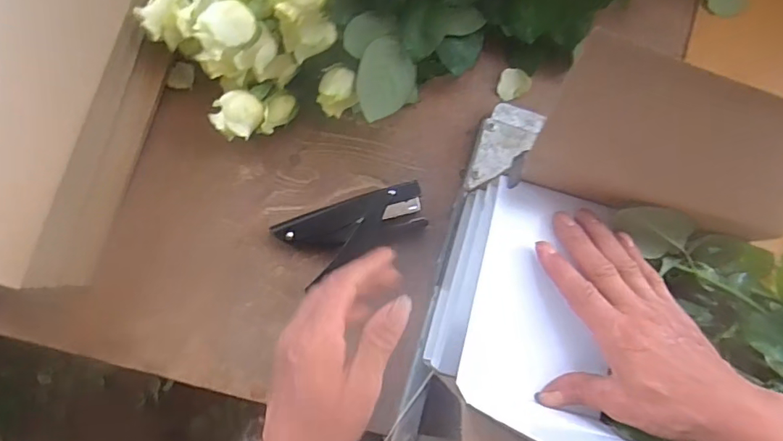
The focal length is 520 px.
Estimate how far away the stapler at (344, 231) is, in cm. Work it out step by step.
Edges: (294, 245), (417, 181)
Actual size ≈ 14.1 cm
Size in pixels = √((417 − 294)² + (245 − 181)²) = 139 px
Depth = focal length × actual size ÷ size in pixels = 520 × 14.1 ÷ 139 = 52.7 cm
